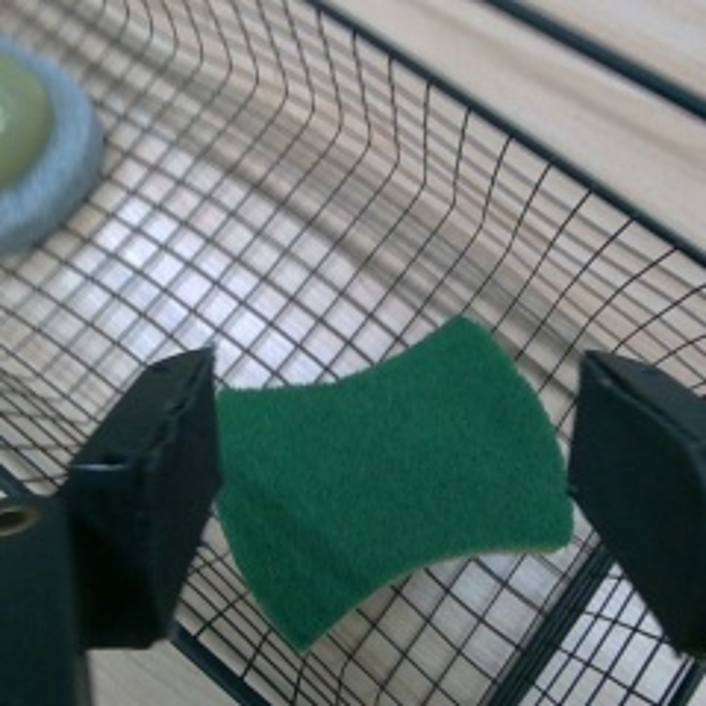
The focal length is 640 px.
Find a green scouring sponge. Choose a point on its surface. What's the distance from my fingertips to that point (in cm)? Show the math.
Where the fingertips would meet: pixel (390, 389), depth ≈ 11.2 cm
Green scouring sponge: pixel (395, 475), depth ≈ 18.2 cm
Forward = object depth − fingertip depth = 18.2 − 11.2 = 7.0 cm
Right of the fingertips ≈ 0.7 cm
Down from the fingertips ≈ 2.8 cm
Straight-line distance = √(forward² + right² + down²) = √(7.0² + 0.7² + 2.8²) = 7.6 cm
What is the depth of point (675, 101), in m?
0.12
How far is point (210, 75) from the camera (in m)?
0.26
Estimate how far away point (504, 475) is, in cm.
18.3
